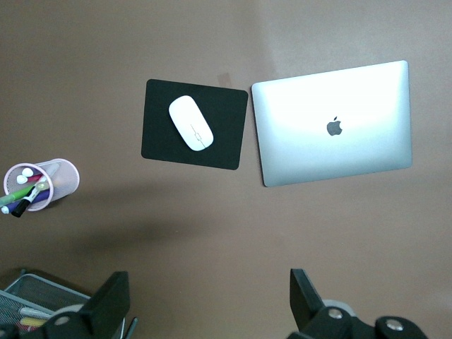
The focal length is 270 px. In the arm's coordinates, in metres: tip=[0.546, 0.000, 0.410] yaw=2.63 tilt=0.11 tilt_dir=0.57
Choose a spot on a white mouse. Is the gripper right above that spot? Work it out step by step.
White mouse: at (188, 120)
Where the gripper would land: (233, 166)
Offset right in the picture ~ -0.085 m
Offset up in the picture ~ 0.096 m
Picture right, in the arm's axes = (cos(yaw), sin(yaw)) = (cos(2.63), sin(2.63)) = (-0.872, 0.490)
Picture up, in the arm's axes = (-sin(yaw), cos(yaw)) = (-0.490, -0.872)
Move = offset right * picture right + offset up * picture up = -0.085 * (-0.872, 0.490) + 0.096 * (-0.490, -0.872) = (0.027, -0.125) m
Goal = tip + move = (0.546, 0.000) + (0.027, -0.125) = (0.573, -0.125) m
Length of the move = sqrt(0.027**2 + (-0.125)**2) = 0.128 m
Lined up (within 0.02 m)? 0.128 >= 0.02, so no
